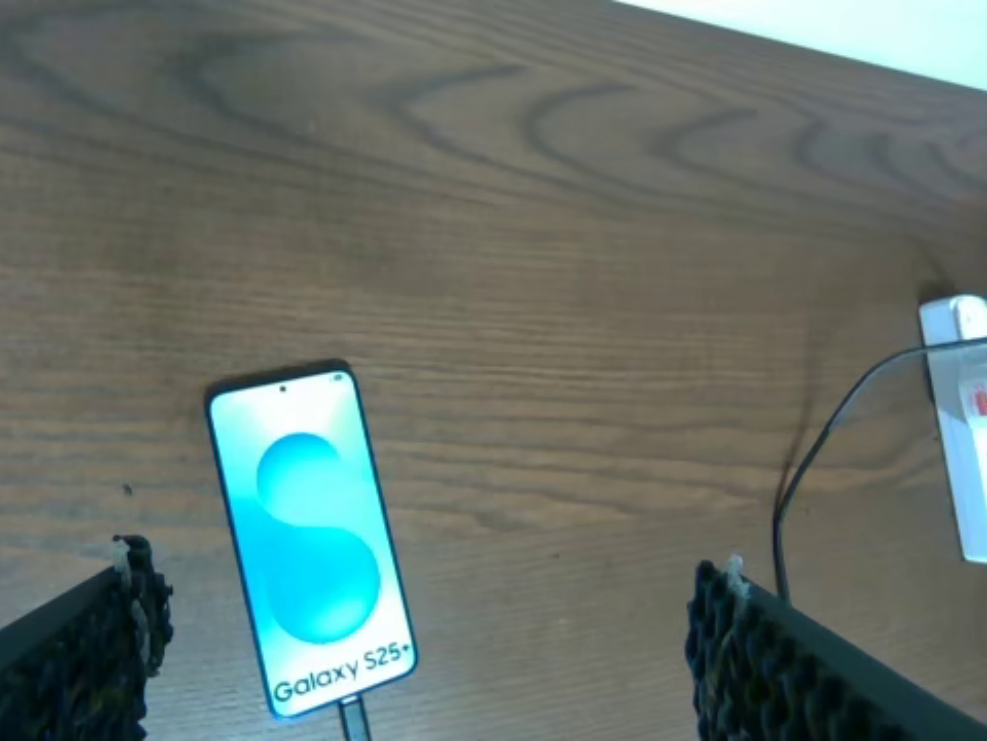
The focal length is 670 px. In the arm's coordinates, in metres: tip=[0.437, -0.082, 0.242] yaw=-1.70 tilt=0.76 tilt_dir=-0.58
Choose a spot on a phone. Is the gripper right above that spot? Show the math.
Phone: at (288, 431)
Spot straight below the gripper: (236, 540)
Error right in the image ≈ 0.021 m
Error up in the image ≈ 0.052 m
Image right, in the arm's axes = (cos(yaw), sin(yaw)) = (cos(-1.70), sin(-1.70)) = (-0.129, -0.992)
Image up, in the arm's axes = (-sin(yaw), cos(yaw)) = (0.992, -0.129)
Move = error right × image right + error up × image up = 0.021 × (-0.129, -0.992) + 0.052 × (0.992, -0.129) = (0.049, -0.028) m
Target = tip + move = (0.437, -0.082) + (0.049, -0.028) = (0.486, -0.110) m
Distance to move = √(0.049² + (-0.028)²) = 0.056 m
Lined up (within 0.02 m)? 0.056 ≥ 0.02, so no
